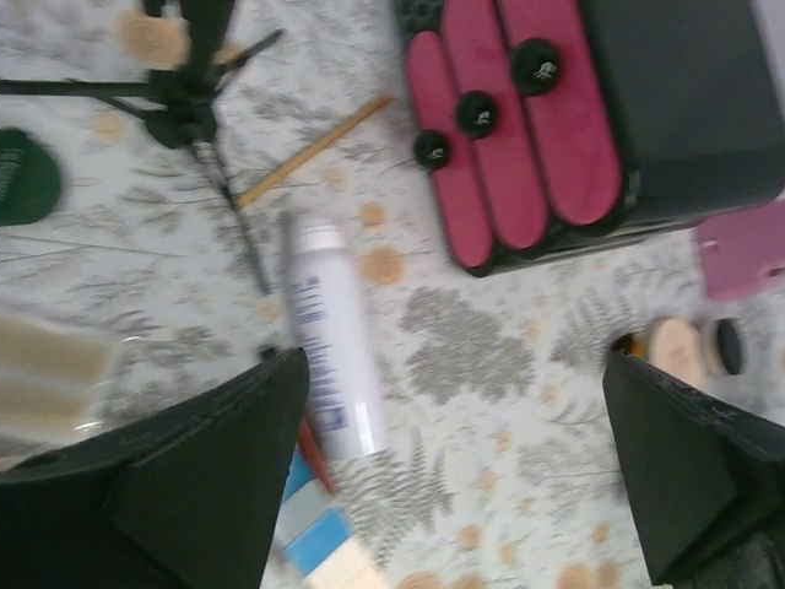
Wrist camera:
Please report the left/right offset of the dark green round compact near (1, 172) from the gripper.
Left 24 cm
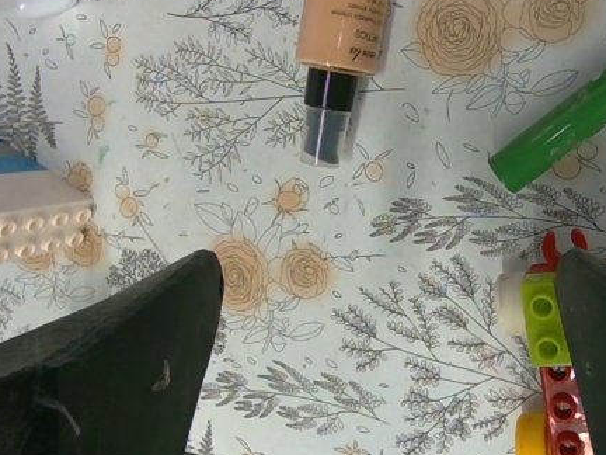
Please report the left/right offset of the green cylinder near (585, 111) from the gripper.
Right 8 cm
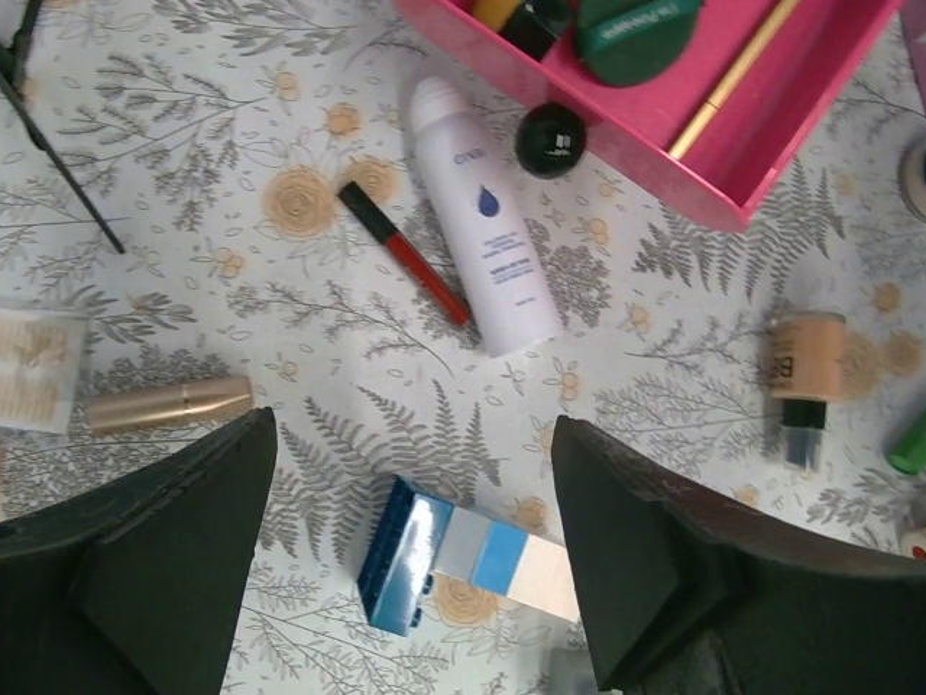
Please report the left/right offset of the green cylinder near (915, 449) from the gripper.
Right 32 cm
